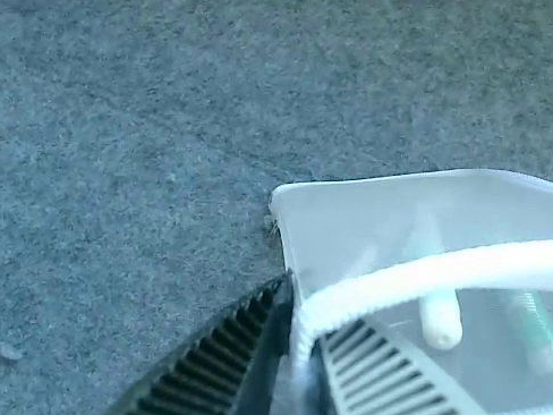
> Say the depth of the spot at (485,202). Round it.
about 11 in
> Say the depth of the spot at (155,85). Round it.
about 13 in
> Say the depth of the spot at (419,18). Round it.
about 13 in
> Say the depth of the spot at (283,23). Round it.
about 13 in
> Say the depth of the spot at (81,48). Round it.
about 14 in
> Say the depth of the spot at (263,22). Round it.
about 13 in
